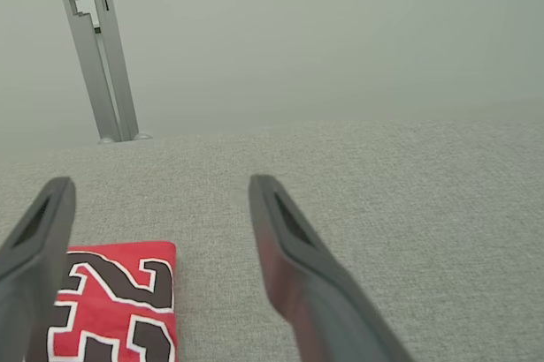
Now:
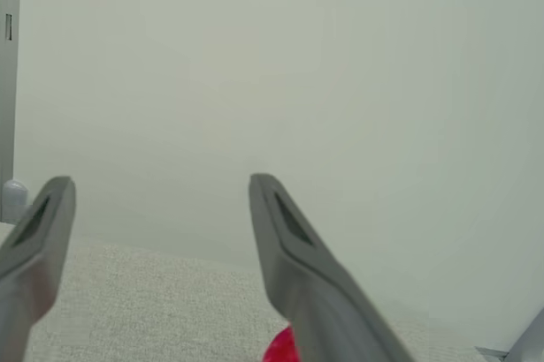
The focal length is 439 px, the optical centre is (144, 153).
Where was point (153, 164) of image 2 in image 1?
[258, 78]
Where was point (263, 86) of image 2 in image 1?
out of view
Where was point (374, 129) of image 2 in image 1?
out of view
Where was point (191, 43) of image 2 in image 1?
out of view
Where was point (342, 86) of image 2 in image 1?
out of view
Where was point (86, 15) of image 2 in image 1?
out of view
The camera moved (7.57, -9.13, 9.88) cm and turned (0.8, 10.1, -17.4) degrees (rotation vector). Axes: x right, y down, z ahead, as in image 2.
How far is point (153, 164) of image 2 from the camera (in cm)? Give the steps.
Same point in image 1: (258, 78)
Lens distortion: small
Without the rotation = (258, 78) rotated by (-0.8, -10.1, 17.4) degrees = (195, 111)
Parallax in y = 111 - 164 = -53 px
Pixels from centre = 111 - 153 = -42 px
Depth = (focal length · move down - pixels from centre · move ahead) / parallax = (439 · (-9.13) - (-42) · 9.88) / (-53) = (-4008.07 - (-414.96)) / (-53) = -3593.11 / (-53) = 67.8 cm
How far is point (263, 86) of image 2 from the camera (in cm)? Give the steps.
Same point in image 1: out of view, so can't triangulate
Depth by eye ≈ 60.5 cm
